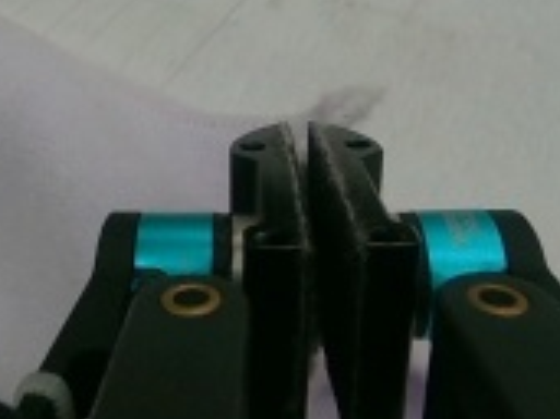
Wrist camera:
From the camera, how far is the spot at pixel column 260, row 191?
3.7 inches
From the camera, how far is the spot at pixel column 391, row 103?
8.0 inches
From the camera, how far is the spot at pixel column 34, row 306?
6.6 inches
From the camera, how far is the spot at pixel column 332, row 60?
8.5 inches
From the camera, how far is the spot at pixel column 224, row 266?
3.4 inches
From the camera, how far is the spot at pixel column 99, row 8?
9.8 inches
